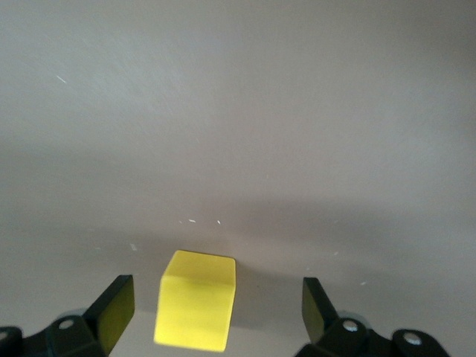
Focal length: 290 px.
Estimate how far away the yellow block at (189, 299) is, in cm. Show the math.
Real size ≈ 5.1 cm
Endpoints: (159, 295), (233, 306)
Size in pixels = √((233 − 159)² + (306 − 295)²) = 75 px
Distance = focal length × real size / size in pixels = 290 × 5.1 / 75 = 19.7 cm
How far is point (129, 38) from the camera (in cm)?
21.8
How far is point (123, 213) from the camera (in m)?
0.234
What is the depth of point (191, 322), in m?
0.196
